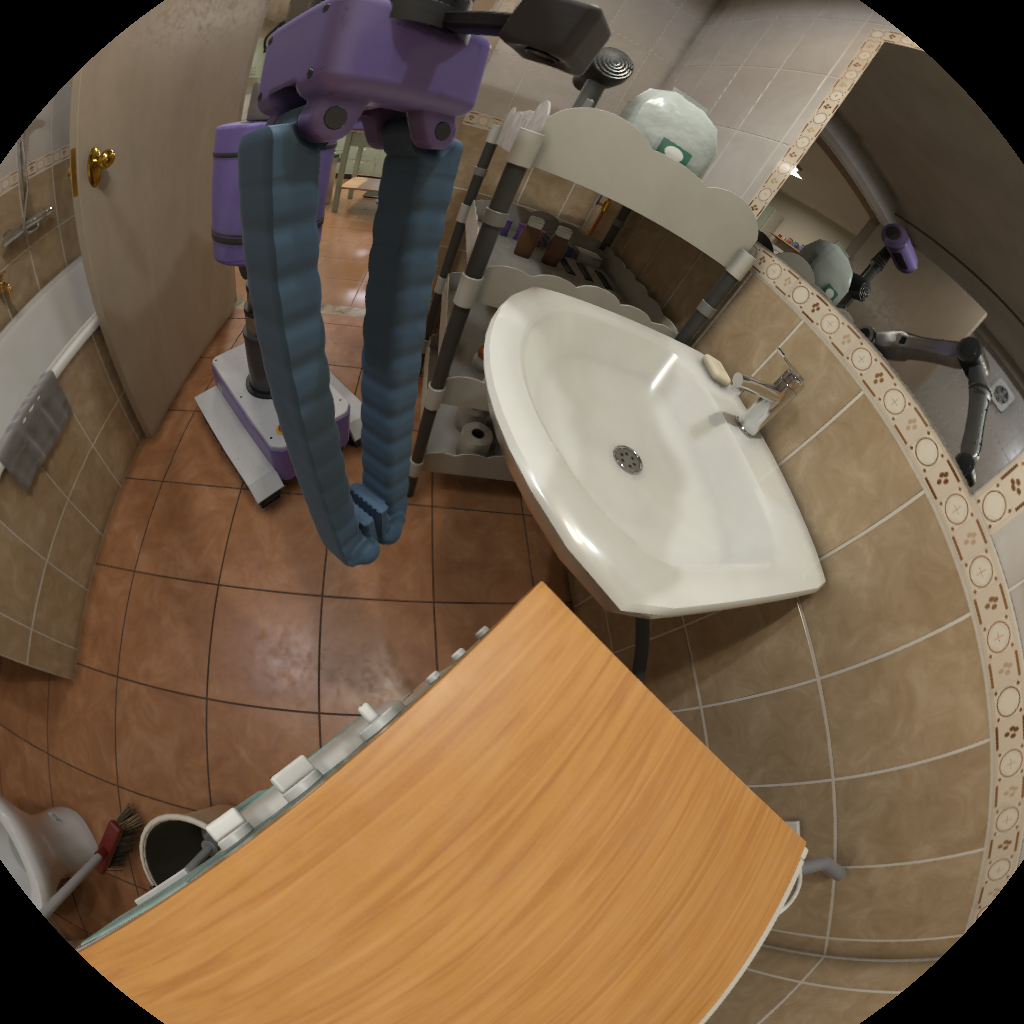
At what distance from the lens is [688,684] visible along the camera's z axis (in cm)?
73.7

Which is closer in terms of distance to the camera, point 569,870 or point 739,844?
point 569,870

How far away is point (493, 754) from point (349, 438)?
1228 millimetres

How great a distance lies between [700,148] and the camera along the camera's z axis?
0.392m

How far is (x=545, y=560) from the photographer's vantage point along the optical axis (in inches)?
51.96

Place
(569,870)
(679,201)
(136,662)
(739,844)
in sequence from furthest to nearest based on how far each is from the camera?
(136,662) → (679,201) → (739,844) → (569,870)

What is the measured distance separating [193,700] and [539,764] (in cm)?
107.0

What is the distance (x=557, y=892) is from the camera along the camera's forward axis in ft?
0.483

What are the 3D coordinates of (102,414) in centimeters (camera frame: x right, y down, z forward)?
(-132.1, -31.5, 64.3)

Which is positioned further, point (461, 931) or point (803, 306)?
point (803, 306)

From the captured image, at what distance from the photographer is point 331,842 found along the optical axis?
0.128 metres

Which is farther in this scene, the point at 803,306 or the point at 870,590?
the point at 803,306

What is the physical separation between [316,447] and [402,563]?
100.6 cm

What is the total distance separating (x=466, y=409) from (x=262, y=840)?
1228mm

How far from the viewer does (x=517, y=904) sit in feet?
0.449

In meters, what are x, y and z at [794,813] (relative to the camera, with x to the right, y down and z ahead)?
(0.530, 0.565, 0.387)

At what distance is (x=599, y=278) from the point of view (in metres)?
1.047

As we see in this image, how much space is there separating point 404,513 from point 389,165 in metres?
0.242

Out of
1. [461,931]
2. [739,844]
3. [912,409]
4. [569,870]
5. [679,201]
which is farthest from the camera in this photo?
[679,201]

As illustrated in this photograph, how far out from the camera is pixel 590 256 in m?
1.064

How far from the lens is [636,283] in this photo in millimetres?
957

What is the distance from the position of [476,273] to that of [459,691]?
68.9 cm

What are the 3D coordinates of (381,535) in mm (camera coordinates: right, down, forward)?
(-100, 18, 274)
